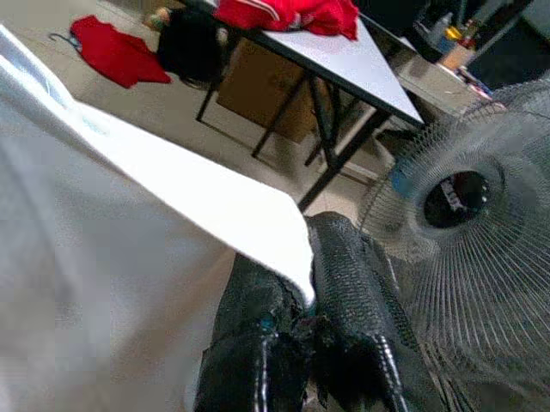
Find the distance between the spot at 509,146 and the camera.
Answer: approximately 0.487 m
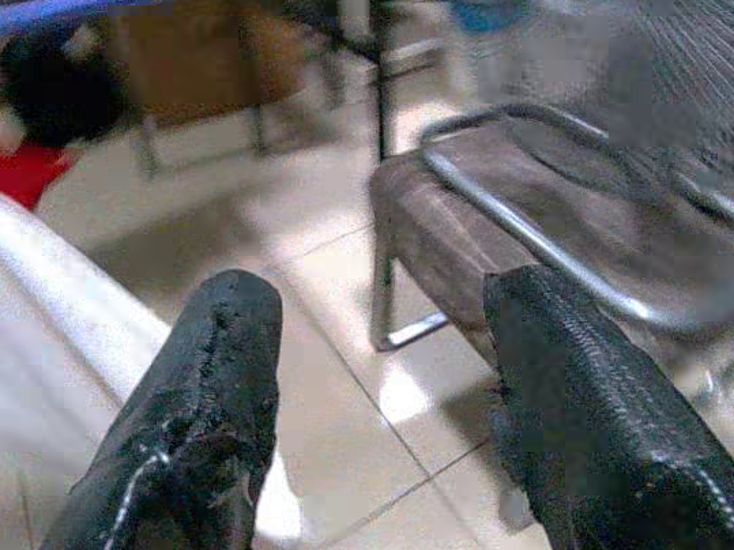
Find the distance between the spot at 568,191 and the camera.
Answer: approximately 0.656 m
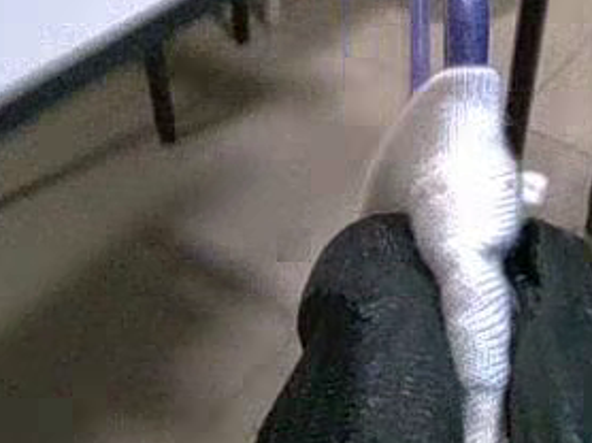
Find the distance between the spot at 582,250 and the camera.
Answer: approximately 0.079 m
